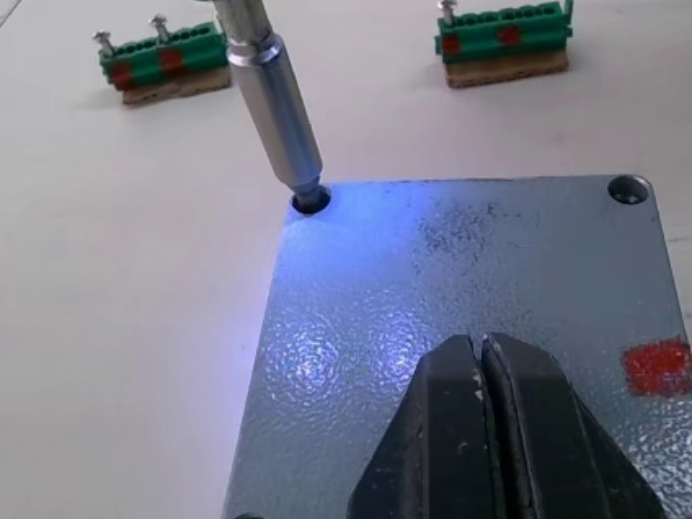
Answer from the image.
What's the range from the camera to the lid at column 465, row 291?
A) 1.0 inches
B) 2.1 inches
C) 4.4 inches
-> C) 4.4 inches
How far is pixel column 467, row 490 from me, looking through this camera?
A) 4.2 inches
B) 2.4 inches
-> B) 2.4 inches
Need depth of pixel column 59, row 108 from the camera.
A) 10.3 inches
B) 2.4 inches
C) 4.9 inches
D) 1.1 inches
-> A) 10.3 inches
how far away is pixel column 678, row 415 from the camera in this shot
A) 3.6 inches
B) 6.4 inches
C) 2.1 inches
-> A) 3.6 inches
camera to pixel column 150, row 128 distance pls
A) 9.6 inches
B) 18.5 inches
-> A) 9.6 inches
